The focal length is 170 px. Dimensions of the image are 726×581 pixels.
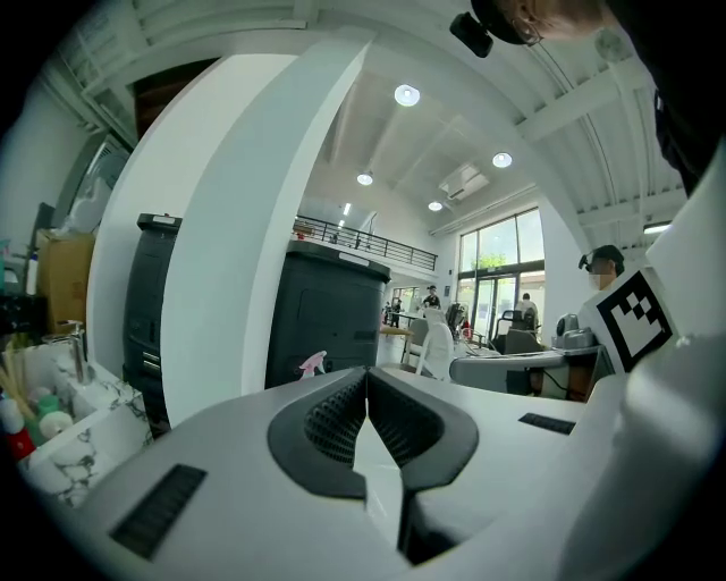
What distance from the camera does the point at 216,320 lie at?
27.0 cm

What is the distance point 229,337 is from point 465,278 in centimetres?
685.6

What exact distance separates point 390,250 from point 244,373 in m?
6.300

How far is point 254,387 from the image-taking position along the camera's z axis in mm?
381

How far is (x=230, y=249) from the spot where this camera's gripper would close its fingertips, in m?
0.344

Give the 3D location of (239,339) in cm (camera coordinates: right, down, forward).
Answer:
(-24.1, 9.9, 28.5)

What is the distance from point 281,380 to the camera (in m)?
0.571

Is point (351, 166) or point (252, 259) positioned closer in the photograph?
point (252, 259)

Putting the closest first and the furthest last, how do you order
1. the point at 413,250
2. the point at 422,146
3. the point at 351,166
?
1. the point at 422,146
2. the point at 351,166
3. the point at 413,250

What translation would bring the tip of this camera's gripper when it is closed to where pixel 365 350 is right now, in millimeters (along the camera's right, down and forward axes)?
(2, 226, 647)

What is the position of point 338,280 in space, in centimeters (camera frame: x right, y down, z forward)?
(-10.0, -3.3, 68.0)

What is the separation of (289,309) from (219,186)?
0.439 meters

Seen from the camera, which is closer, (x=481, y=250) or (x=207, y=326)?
(x=207, y=326)

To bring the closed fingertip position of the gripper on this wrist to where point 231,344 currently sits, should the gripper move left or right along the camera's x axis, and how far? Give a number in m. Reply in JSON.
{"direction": "left", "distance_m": 0.266}

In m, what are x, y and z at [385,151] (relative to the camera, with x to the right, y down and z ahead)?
(0.649, -4.167, 4.347)

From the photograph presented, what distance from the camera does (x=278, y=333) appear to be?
0.576 metres

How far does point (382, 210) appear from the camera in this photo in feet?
19.346

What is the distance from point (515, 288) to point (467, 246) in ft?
8.036

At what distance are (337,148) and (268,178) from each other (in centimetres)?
580.7

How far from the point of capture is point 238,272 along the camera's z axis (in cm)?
28.7

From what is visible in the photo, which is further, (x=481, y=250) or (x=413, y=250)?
(x=413, y=250)

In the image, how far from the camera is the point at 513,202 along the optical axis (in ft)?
12.503

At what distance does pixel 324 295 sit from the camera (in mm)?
653

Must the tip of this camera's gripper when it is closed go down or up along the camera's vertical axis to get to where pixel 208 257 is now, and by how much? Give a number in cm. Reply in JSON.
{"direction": "up", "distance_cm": 11.7}

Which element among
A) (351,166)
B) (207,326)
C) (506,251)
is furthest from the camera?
(351,166)

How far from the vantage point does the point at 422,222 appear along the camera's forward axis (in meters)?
6.446

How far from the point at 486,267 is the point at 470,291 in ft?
3.301
